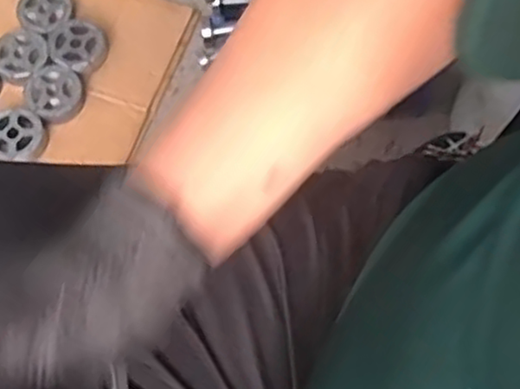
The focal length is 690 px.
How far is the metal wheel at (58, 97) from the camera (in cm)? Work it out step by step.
Endpoints: (23, 93), (85, 93)
Actual span ≈ 8.7 cm
Span in pixels = 85 - 23 = 62 px
Depth = focal length × actual span / span in pixels = 690 × 8.7 / 62 = 96.8 cm
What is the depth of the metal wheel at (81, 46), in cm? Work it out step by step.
Endpoints: (48, 46), (108, 46)
Actual span ≈ 8.7 cm
Span in pixels = 108 - 48 = 60 px
Depth = focal length × actual span / span in pixels = 690 × 8.7 / 60 = 100.0 cm
